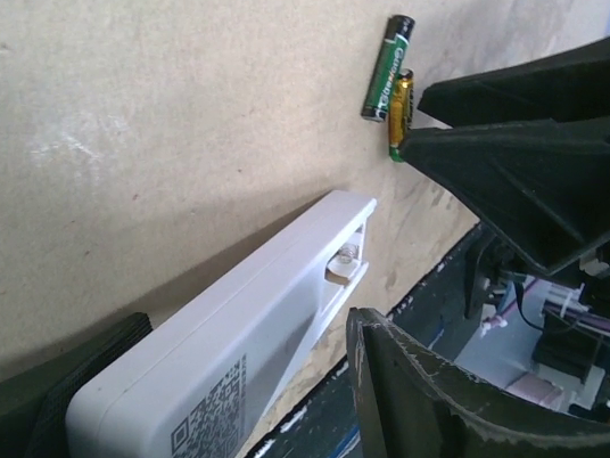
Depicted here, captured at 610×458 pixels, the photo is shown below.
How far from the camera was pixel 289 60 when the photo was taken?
0.165 metres

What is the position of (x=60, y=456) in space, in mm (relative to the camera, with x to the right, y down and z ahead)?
(-44, 40, 84)

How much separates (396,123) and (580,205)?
0.083 meters

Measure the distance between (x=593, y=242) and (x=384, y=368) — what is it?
0.115 meters

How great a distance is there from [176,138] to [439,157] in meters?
0.116

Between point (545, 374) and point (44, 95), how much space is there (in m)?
0.916

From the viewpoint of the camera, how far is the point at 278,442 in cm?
23.5

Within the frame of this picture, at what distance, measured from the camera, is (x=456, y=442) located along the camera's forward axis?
0.075m

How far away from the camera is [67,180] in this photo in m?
0.115

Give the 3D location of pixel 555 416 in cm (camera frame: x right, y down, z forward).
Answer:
(3.9, 2.9, 7.7)

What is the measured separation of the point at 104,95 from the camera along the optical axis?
0.382 ft

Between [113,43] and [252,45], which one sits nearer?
[113,43]

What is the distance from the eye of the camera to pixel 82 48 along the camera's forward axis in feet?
0.357

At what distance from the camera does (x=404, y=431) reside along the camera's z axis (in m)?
0.103

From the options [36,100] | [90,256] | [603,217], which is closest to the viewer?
[36,100]

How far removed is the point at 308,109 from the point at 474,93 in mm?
88

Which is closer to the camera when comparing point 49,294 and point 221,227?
point 49,294

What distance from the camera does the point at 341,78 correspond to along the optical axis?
0.628ft

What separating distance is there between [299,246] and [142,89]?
0.066 metres

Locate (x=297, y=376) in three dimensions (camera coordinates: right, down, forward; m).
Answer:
(-0.004, 0.072, 0.236)

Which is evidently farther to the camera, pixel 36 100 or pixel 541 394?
pixel 541 394

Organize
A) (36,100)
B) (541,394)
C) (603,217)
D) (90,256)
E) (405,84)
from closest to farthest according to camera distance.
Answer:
(36,100) → (90,256) → (603,217) → (405,84) → (541,394)

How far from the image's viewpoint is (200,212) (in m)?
0.153
